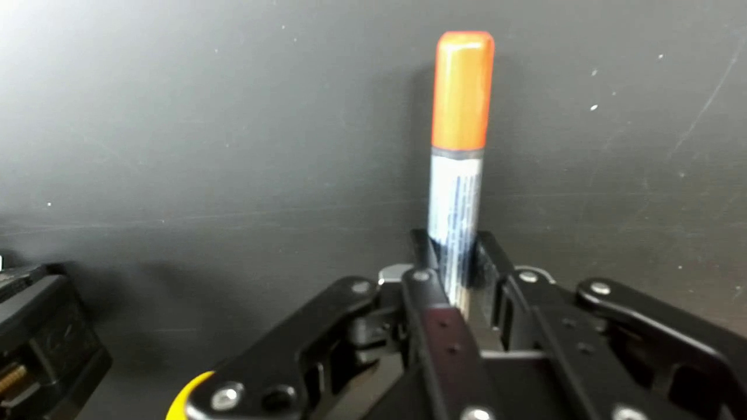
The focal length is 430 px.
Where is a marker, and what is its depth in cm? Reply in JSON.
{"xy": [465, 48], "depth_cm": 13.3}
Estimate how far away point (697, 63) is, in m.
0.162
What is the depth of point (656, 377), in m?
0.108
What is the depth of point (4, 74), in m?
0.174
